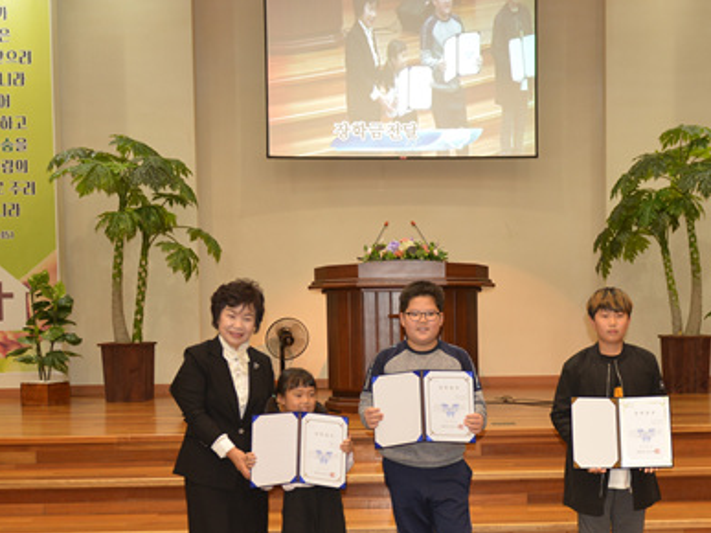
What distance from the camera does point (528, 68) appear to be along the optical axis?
310 inches

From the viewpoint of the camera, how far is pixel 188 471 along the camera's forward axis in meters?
3.36

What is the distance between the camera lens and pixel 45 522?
4.37 meters

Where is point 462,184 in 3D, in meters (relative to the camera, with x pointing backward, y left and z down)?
(-8.21, -1.01, -0.77)

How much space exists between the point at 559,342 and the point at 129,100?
4500mm

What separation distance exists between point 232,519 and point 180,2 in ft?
19.0

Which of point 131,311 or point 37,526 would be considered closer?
point 37,526

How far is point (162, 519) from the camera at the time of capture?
171 inches

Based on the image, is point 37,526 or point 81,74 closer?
point 37,526

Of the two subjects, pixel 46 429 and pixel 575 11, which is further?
pixel 575 11

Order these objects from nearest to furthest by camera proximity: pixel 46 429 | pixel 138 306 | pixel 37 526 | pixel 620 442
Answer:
pixel 620 442 → pixel 37 526 → pixel 46 429 → pixel 138 306

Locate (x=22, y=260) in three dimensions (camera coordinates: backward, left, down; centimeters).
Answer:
(-772, 285, -5)

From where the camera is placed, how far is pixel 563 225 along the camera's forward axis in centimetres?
816

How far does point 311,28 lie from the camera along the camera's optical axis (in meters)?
7.91

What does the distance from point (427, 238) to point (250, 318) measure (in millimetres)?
4973

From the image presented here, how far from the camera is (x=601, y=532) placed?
11.1 feet

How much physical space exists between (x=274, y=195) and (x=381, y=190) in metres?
0.99

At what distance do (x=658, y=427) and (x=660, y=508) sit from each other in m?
1.20

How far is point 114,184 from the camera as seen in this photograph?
6829 mm

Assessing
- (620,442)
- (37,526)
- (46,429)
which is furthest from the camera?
(46,429)

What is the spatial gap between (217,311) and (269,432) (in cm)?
50

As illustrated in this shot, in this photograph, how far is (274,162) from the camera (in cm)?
823

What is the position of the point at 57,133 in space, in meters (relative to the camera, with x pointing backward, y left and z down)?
(-7.88, 2.59, -1.16)
